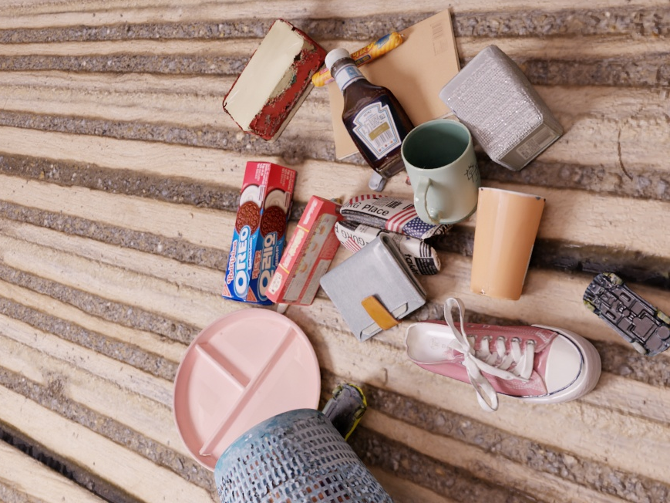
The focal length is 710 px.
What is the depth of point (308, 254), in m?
0.956
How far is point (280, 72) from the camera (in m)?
1.020
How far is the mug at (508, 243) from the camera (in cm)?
82.0
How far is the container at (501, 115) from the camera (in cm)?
83.8
